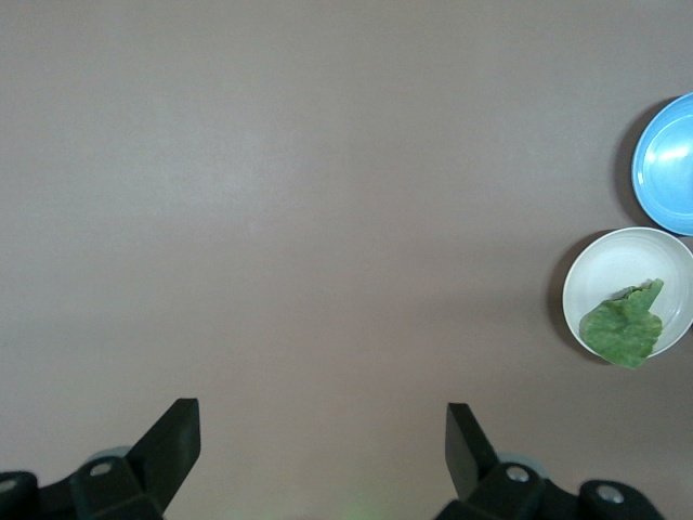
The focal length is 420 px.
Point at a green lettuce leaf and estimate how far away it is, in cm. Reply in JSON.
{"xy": [622, 330], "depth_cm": 61.8}
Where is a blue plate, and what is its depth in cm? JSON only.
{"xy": [663, 159], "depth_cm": 58.7}
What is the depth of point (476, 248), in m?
0.62
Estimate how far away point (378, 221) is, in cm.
61.4
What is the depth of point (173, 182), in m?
0.61
